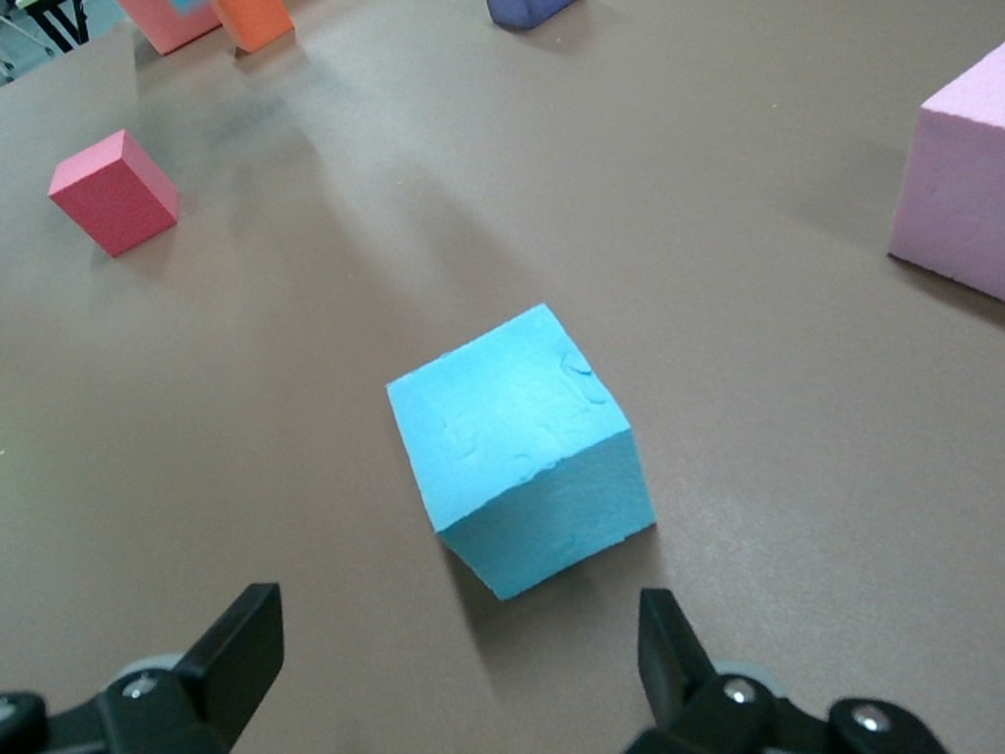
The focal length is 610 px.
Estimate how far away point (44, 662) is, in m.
0.25
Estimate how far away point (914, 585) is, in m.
0.17
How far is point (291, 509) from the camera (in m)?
0.26
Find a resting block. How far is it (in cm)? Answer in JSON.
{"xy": [518, 440], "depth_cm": 17.3}
